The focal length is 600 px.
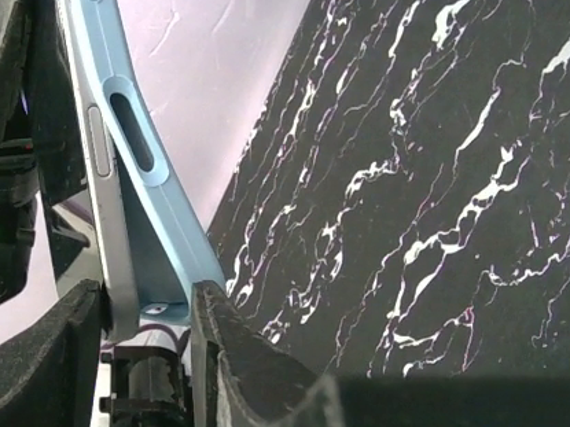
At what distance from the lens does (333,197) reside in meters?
0.577

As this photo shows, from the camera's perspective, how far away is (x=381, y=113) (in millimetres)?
553

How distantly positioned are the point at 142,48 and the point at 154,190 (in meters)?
0.618

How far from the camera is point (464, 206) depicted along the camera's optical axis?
44.3 cm

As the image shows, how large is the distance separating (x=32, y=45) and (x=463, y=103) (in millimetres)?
367

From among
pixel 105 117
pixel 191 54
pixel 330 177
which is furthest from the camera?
pixel 191 54

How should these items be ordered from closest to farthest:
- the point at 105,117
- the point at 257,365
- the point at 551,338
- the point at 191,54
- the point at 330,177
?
1. the point at 257,365
2. the point at 105,117
3. the point at 551,338
4. the point at 330,177
5. the point at 191,54

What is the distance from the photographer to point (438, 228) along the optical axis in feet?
1.494

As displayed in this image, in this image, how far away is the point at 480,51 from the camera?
47.4 centimetres

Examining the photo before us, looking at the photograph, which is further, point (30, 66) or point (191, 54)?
point (191, 54)

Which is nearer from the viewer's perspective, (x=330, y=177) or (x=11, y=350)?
(x=11, y=350)

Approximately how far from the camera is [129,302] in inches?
5.21

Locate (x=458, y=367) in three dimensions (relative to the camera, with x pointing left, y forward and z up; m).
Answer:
(-0.109, 0.407, -0.099)

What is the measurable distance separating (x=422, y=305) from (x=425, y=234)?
54 millimetres

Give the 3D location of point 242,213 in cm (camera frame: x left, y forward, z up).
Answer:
(5.3, 72.2, 0.0)

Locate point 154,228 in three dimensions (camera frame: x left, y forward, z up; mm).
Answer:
(30, 134, -3)

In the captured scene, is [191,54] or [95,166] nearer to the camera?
[95,166]

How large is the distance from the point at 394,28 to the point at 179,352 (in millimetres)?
363

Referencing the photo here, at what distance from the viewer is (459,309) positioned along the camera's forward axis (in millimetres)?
419

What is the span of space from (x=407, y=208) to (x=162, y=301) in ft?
1.215

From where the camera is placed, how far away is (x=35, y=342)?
0.093 meters

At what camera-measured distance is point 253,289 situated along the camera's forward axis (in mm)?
652

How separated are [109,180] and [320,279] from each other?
43.5 centimetres
